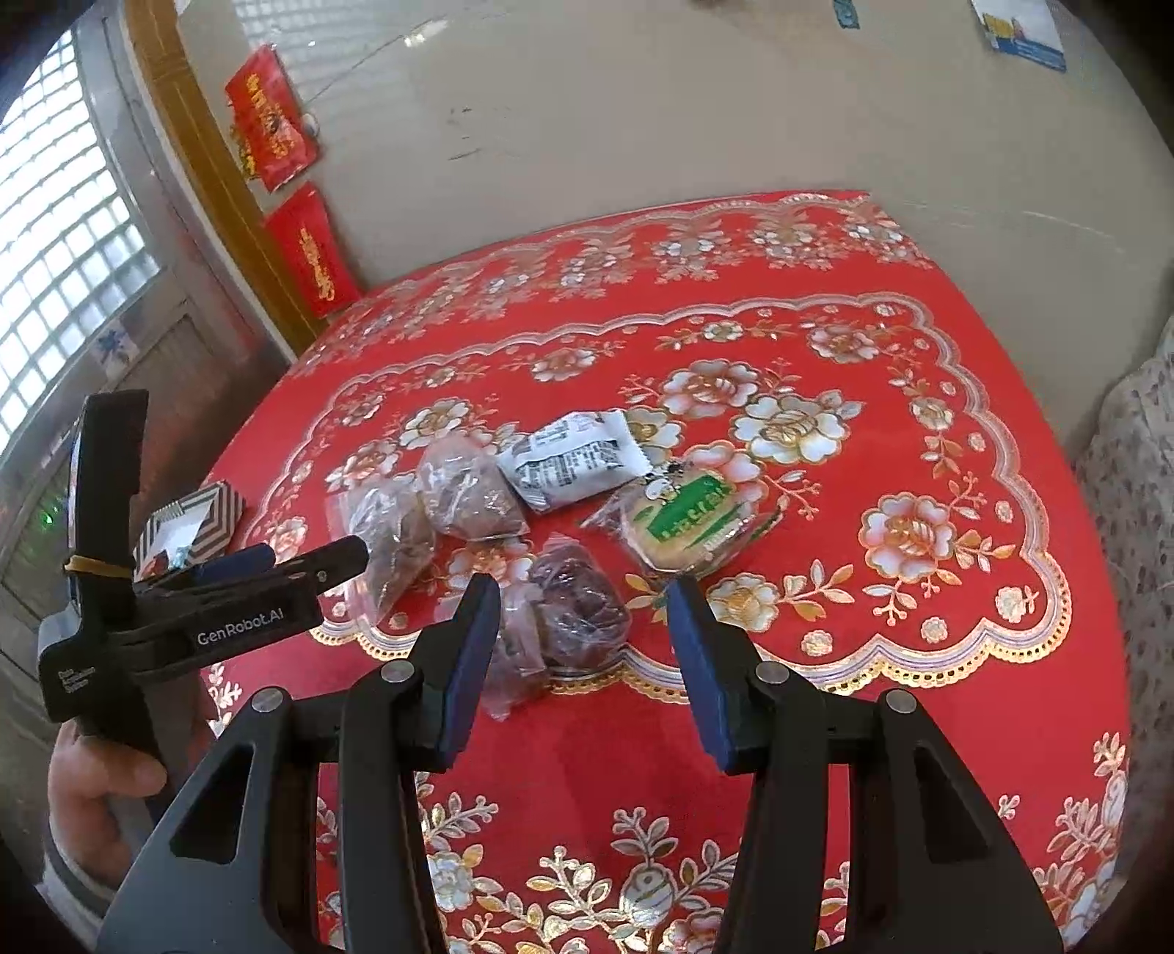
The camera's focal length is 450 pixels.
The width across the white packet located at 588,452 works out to 66 mm.
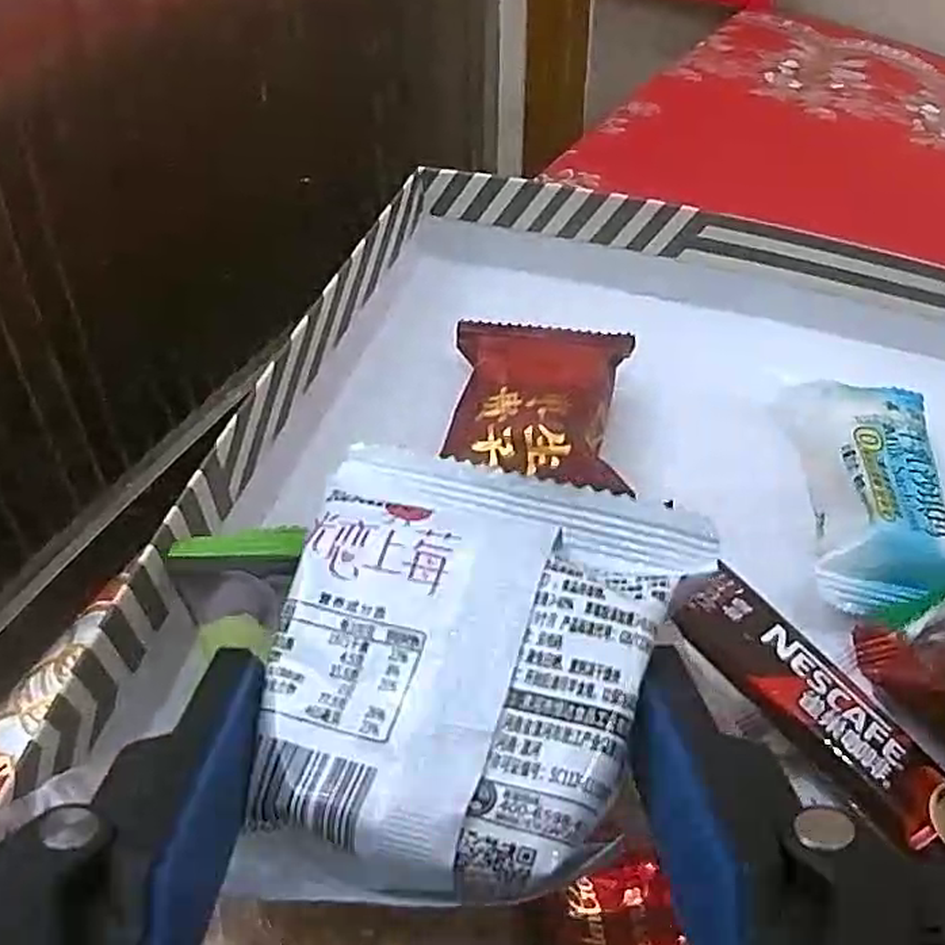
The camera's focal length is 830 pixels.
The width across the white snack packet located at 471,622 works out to 51 mm.
